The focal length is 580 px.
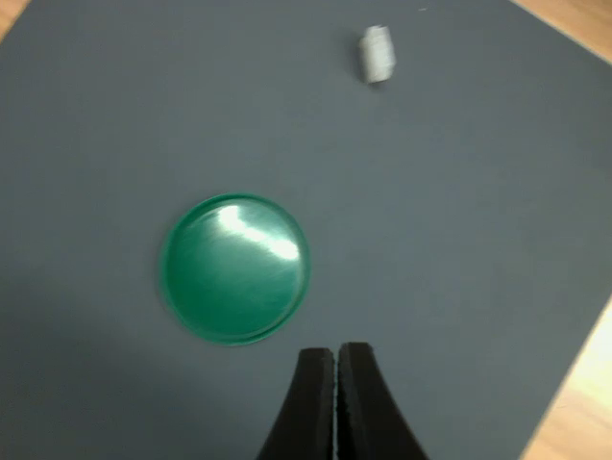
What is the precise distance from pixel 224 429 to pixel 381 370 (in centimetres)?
9.7

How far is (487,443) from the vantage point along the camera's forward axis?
34.3 cm

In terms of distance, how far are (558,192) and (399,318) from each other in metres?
0.124

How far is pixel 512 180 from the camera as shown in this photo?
35.6cm

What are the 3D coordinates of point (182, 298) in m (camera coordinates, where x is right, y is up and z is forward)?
(-0.072, -0.040, 0.341)

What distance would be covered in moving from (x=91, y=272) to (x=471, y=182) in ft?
0.761

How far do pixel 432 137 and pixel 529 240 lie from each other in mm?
85

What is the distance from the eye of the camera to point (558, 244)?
354mm

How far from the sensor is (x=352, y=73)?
14.13 inches

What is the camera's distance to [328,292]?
34.7 cm

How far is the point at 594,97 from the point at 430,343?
0.181 metres

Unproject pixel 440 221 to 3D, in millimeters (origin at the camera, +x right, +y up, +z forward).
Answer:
(81, 5, 353)

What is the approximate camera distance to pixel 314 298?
346 millimetres

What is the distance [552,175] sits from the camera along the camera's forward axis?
358 mm

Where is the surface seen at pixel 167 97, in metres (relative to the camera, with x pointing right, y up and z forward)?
(-0.083, 0.080, 0.353)

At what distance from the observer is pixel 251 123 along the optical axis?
35.4cm

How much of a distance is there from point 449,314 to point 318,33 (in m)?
0.188

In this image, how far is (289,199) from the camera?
35.1 cm
